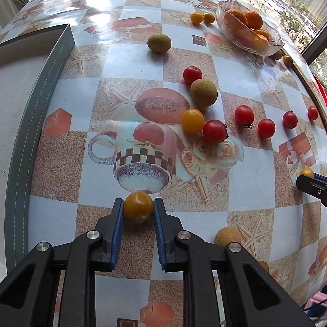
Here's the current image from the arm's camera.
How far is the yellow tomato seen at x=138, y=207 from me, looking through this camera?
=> Maybe 11.0 centimetres.
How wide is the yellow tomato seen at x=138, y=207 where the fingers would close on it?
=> Just about 2.1 centimetres.
